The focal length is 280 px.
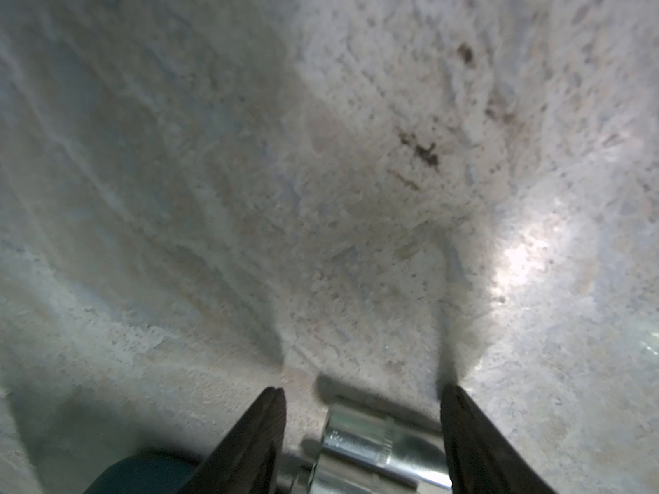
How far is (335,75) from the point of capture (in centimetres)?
6.2

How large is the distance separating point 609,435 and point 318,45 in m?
0.144

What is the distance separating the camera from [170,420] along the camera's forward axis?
134 millimetres

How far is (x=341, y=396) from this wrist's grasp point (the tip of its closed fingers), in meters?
0.011

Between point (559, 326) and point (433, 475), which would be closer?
point (559, 326)

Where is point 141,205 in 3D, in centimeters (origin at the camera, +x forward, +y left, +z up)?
(8.8, 5.5, 1.2)

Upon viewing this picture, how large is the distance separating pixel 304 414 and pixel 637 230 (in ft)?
0.391

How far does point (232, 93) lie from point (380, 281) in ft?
0.196

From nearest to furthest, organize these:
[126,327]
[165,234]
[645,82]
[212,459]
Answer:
[645,82] → [212,459] → [165,234] → [126,327]

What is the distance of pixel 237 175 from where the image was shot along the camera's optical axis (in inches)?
3.06

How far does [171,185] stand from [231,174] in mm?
19

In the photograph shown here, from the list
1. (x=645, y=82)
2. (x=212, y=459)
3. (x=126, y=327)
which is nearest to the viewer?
(x=645, y=82)

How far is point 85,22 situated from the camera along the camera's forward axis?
71 millimetres

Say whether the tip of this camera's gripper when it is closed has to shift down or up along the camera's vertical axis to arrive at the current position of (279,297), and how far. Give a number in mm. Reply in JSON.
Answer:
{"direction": "up", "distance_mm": 34}

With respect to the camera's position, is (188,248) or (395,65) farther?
(188,248)

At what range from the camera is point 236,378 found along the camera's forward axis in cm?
11.3

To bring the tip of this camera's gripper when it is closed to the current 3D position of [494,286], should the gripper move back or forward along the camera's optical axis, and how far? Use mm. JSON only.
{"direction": "back", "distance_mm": 22}

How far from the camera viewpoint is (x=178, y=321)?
4.17 inches

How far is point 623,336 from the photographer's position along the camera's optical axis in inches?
2.78

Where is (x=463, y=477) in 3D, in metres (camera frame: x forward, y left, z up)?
(0.082, -0.041, -0.066)

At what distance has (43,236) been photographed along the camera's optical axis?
10.2 centimetres

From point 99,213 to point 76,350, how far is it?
0.067 metres

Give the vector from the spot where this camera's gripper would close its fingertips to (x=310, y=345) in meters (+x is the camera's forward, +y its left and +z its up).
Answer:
(0.002, 0.017, 0.018)

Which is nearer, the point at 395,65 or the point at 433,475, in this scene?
the point at 395,65

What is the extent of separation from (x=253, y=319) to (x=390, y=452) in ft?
0.211

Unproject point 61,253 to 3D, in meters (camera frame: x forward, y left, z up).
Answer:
(0.104, 0.089, -0.002)

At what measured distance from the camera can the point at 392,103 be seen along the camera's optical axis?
2.42 inches
